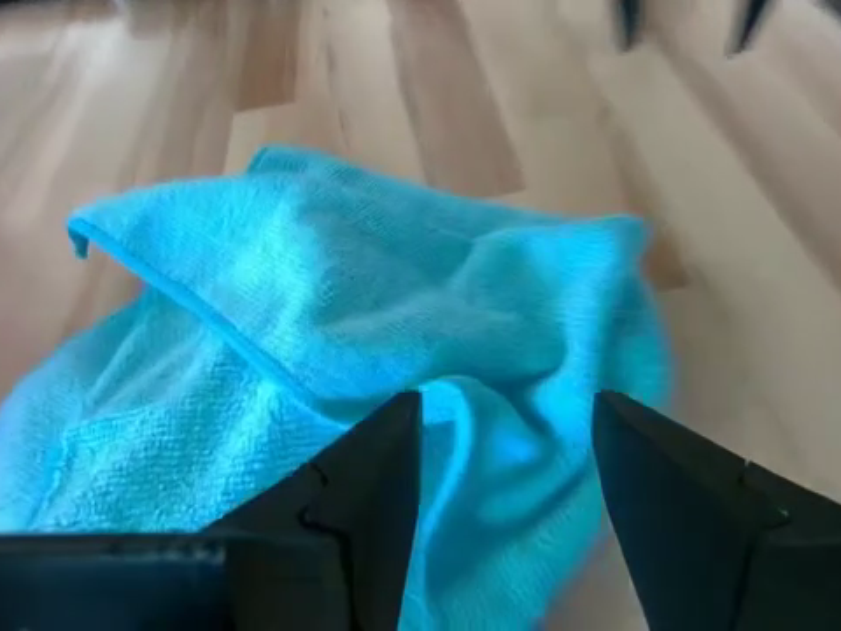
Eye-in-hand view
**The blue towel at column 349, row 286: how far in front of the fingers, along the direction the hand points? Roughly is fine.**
0.07 m along the approach axis.

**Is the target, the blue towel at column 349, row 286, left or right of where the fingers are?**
From what I can see, left.

